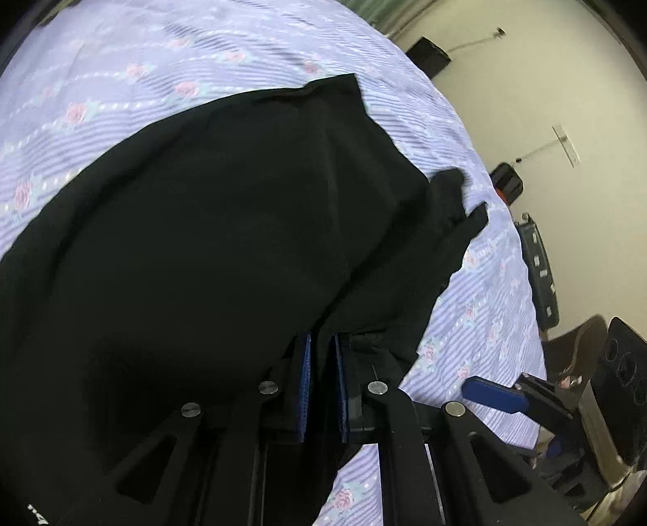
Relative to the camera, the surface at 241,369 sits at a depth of 97 mm.
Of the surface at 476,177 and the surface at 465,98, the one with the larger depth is the surface at 465,98.
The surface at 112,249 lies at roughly 81 mm from the camera.
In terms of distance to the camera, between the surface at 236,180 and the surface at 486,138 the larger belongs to the surface at 486,138.
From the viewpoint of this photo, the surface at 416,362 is 165 mm away.
